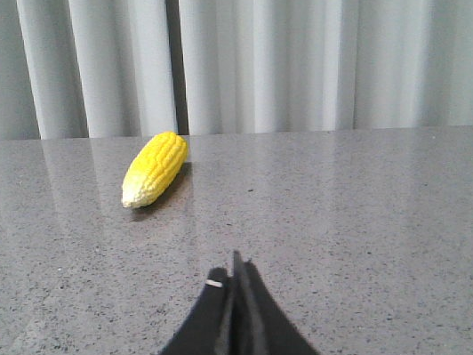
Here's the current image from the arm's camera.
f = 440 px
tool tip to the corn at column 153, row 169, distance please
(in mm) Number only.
351
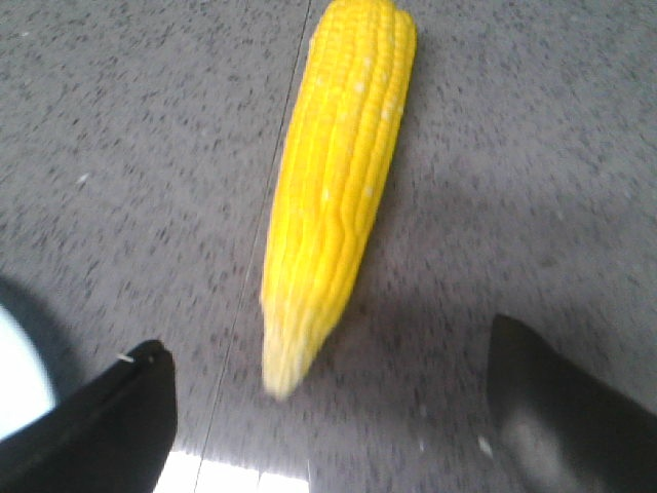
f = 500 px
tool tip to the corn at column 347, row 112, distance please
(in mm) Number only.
136
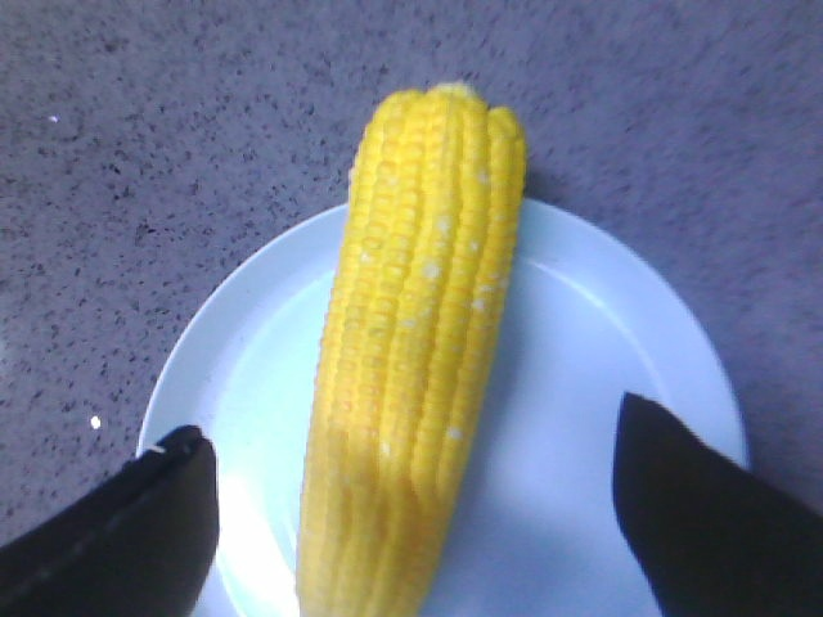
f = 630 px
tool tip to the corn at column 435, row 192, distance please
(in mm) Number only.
78
